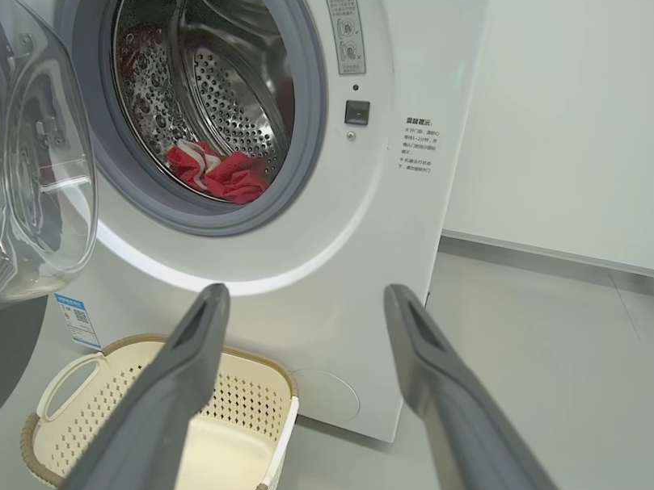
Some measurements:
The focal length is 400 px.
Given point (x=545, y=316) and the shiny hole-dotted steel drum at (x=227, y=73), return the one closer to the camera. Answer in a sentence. Between point (x=545, y=316) and the shiny hole-dotted steel drum at (x=227, y=73), the lens is nearest to the shiny hole-dotted steel drum at (x=227, y=73).
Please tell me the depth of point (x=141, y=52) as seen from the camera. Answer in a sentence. Relative to the camera, point (x=141, y=52) sits at a depth of 61.3 cm.
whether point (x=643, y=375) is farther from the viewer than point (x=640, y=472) yes
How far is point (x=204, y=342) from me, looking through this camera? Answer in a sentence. Looking through the camera, point (x=204, y=342) is about 7.5 cm away.
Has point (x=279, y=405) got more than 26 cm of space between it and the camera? yes
